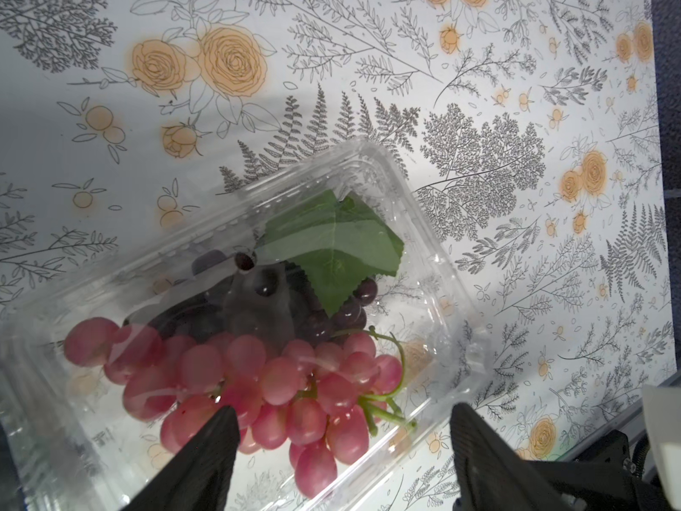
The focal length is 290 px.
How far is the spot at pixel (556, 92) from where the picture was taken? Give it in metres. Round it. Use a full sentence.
Seen from the camera, the spot at pixel (556, 92) lies at a depth of 0.28 m.
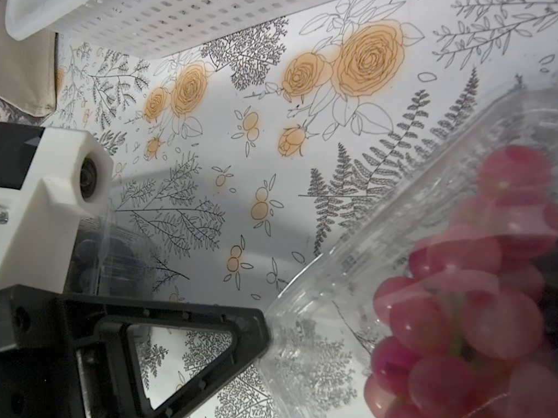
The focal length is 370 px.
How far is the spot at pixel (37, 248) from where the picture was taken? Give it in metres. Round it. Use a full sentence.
Seen from the camera, the spot at pixel (37, 248) lies at a depth of 0.14 m.
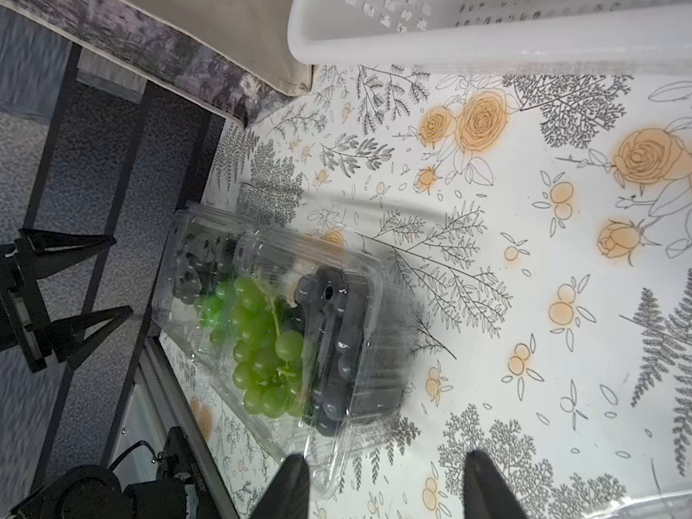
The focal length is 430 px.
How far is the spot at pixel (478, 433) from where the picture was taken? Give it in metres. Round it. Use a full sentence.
Seen from the camera, the spot at pixel (478, 433) lies at a depth of 0.25 m.
